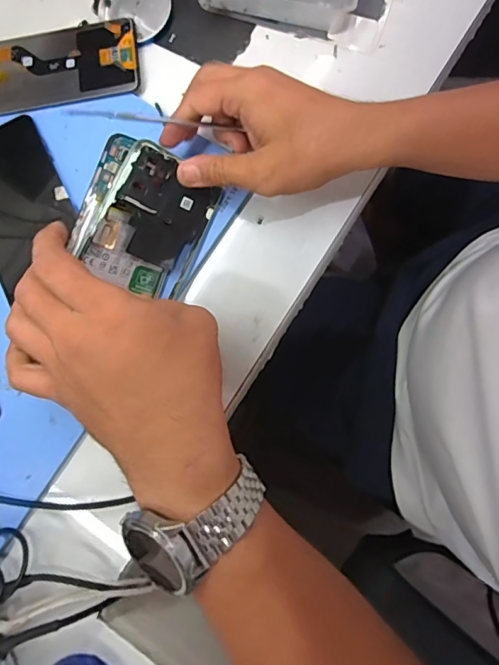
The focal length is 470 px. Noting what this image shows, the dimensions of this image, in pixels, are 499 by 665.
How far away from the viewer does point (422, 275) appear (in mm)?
500

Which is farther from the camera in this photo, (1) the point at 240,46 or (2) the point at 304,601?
(1) the point at 240,46

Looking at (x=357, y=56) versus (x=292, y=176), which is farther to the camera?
(x=357, y=56)

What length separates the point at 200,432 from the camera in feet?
0.872

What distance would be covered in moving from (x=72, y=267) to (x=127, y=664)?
0.266m

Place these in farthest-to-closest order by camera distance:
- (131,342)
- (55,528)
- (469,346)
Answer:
(55,528), (469,346), (131,342)

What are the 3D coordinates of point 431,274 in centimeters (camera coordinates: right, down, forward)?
(20.0, -6.8, 49.6)

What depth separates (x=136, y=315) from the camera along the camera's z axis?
26.9 cm

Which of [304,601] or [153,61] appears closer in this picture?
[304,601]

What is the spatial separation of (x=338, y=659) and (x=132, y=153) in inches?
12.31

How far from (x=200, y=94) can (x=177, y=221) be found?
0.095m

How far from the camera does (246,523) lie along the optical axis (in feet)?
0.875

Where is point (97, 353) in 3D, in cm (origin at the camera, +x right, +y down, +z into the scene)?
(-7.9, 0.6, 26.5)

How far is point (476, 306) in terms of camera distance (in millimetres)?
355

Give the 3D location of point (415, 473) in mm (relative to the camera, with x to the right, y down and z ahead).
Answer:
(159, 123, 474)

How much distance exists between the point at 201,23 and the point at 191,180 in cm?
17.3

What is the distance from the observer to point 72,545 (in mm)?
380

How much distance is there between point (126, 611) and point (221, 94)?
0.362 meters

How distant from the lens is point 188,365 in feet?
0.899

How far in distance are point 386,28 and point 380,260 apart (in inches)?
22.45

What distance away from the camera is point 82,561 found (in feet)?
1.238

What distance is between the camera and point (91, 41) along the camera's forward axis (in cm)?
36.8

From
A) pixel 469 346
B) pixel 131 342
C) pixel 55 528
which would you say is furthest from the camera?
pixel 55 528
